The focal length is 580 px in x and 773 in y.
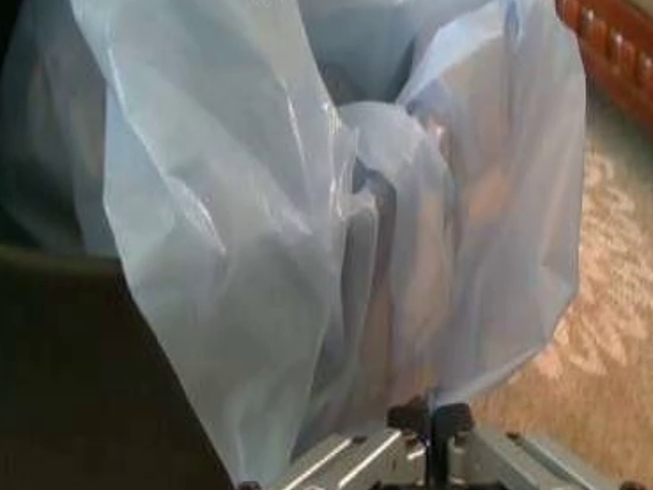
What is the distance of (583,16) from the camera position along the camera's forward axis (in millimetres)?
675

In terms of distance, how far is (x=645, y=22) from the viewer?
24.86 inches

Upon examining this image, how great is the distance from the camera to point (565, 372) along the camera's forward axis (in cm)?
51.9

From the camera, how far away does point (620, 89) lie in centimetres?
66.4

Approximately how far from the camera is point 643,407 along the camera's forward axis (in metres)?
0.517

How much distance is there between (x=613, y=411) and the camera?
50.5 centimetres
